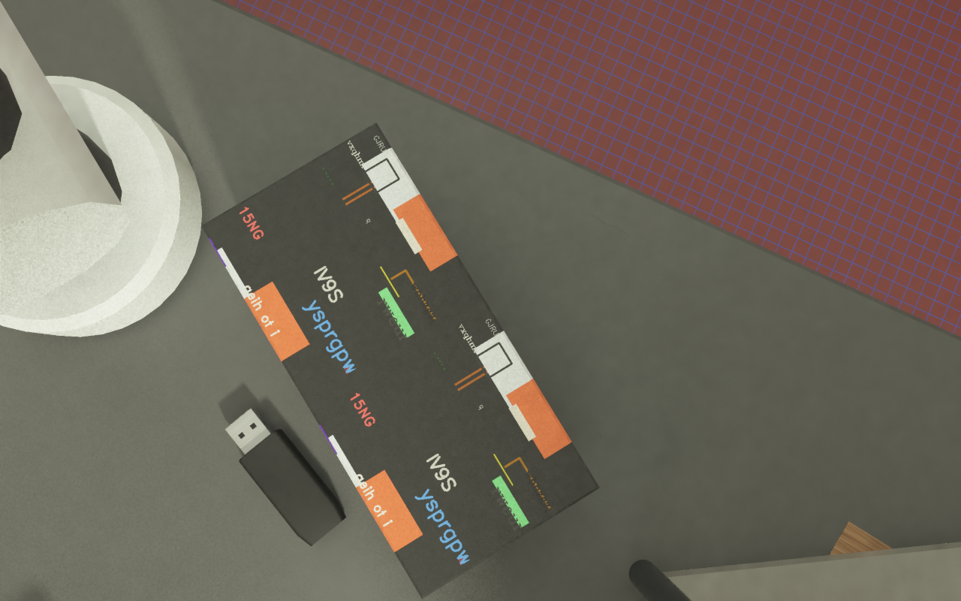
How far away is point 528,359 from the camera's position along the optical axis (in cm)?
35.5

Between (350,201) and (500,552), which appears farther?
(500,552)

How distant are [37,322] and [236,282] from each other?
0.089m

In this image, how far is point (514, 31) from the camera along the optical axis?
3.991 ft

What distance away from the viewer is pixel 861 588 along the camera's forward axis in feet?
1.116

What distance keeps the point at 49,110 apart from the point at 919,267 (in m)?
1.153

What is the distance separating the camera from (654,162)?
120.4cm

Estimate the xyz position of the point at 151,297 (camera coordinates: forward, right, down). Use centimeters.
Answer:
(33.6, -11.5, -0.1)

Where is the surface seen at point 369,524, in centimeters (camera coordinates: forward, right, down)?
(34.9, -4.1, 8.1)

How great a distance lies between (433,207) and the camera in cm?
35.9

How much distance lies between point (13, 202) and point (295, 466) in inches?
5.69

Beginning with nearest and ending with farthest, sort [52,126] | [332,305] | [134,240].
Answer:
[52,126] → [332,305] → [134,240]

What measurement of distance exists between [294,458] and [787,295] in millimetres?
191

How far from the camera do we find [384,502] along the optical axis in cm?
27.1

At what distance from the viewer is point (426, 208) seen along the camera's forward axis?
279mm

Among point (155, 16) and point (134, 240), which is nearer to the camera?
point (134, 240)

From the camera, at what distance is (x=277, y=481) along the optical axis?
0.341m
